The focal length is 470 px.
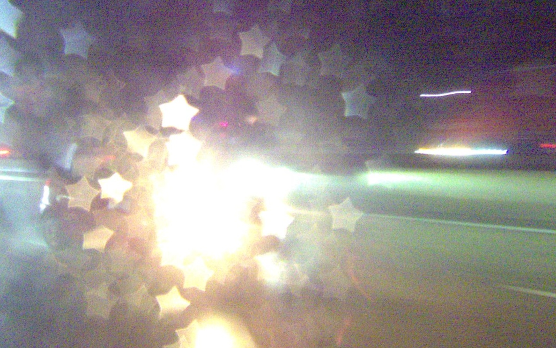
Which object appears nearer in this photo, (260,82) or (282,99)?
(282,99)

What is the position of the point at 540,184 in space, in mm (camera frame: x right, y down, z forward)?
(4984, 163, 9794)

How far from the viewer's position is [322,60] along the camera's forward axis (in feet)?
200

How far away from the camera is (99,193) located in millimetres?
6300

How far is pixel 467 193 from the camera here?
10511 mm

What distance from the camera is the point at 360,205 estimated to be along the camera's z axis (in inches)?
456

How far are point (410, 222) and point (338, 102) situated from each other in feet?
111

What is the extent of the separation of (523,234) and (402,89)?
42.2 meters

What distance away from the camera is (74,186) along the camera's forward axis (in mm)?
6439

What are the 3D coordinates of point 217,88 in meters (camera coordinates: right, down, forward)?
(-7.29, -9.98, 55.33)

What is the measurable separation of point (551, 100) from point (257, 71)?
5046 centimetres

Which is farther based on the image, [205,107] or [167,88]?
[167,88]

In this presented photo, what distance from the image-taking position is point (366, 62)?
48.3m

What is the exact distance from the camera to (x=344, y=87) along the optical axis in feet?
142

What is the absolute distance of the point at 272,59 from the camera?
5980 centimetres

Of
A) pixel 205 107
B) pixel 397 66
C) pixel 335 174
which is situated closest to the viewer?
pixel 335 174

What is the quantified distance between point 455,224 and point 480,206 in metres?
1.57

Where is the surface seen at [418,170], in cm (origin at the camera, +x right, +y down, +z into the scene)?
(312, -10, 1107)

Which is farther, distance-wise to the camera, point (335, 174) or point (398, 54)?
point (398, 54)

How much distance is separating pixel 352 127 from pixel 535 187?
35165 millimetres

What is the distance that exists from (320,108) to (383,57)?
938cm

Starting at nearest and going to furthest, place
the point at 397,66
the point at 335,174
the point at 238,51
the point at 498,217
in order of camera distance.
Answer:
the point at 498,217
the point at 335,174
the point at 397,66
the point at 238,51

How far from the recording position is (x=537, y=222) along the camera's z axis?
966 cm
